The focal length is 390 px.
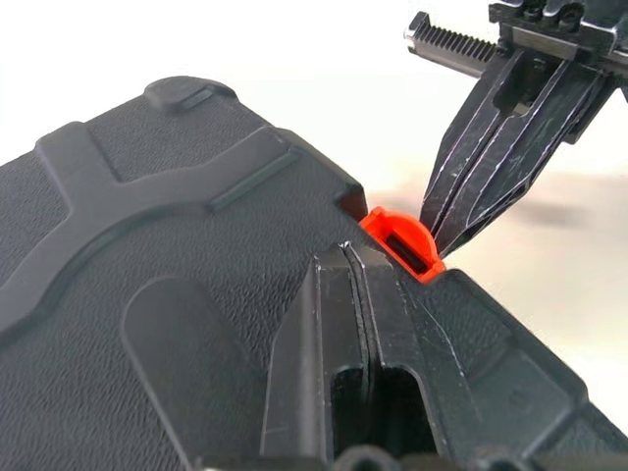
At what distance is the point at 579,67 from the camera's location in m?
0.111

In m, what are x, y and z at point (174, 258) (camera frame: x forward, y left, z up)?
(0.115, 0.041, -0.007)

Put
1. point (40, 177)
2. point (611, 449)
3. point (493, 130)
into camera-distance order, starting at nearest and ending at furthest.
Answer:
point (611, 449), point (493, 130), point (40, 177)

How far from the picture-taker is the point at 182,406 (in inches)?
3.49

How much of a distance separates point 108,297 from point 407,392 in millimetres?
89

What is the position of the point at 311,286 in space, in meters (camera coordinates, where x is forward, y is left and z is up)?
(0.081, 0.000, -0.010)

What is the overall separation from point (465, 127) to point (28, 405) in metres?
0.144

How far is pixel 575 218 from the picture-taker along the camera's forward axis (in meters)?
0.167

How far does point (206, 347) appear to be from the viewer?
9.7 cm

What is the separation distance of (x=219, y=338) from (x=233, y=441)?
0.024 m

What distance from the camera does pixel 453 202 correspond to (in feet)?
0.401

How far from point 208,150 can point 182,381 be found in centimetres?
8.1

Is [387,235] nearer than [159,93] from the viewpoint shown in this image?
Yes

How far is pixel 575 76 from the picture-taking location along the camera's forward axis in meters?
0.111

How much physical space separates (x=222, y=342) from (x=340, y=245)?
0.132 feet

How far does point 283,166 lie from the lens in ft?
0.433

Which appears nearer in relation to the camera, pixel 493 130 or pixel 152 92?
pixel 493 130

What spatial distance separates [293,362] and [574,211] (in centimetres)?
16.3

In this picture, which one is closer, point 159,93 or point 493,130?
point 493,130

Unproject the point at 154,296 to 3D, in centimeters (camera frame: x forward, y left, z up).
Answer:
(10.7, 4.4, -1.7)

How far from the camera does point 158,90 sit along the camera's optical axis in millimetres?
155

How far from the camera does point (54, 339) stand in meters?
0.105

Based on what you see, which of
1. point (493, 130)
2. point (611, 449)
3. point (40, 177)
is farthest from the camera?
point (40, 177)
